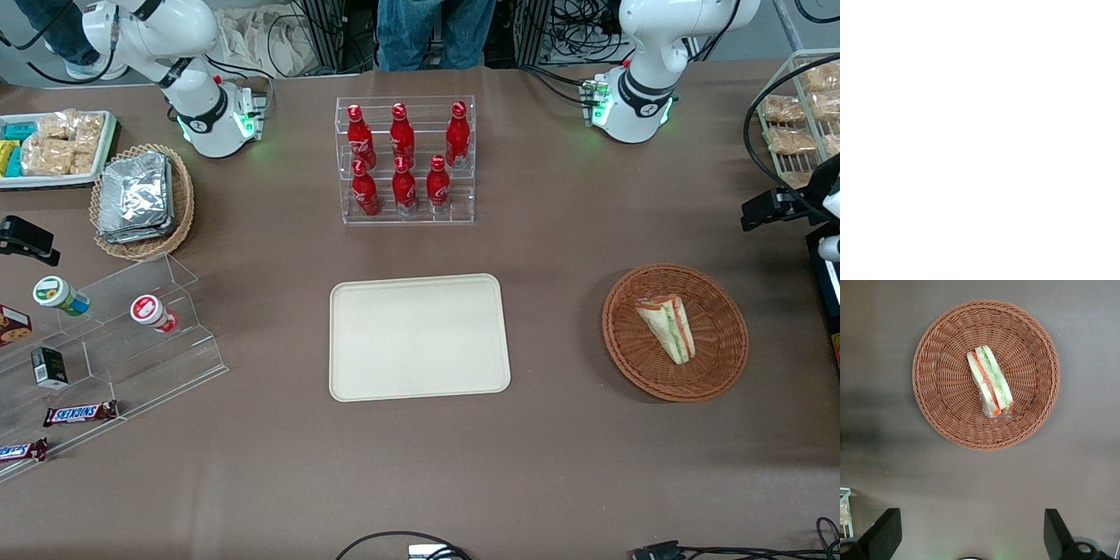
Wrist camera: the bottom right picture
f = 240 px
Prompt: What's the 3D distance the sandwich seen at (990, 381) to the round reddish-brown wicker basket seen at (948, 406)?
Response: The real-world distance between the sandwich seen at (990, 381) and the round reddish-brown wicker basket seen at (948, 406) is approximately 139 millimeters.

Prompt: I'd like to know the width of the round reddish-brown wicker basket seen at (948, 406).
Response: Measured across, the round reddish-brown wicker basket seen at (948, 406) comes to 292 millimeters.

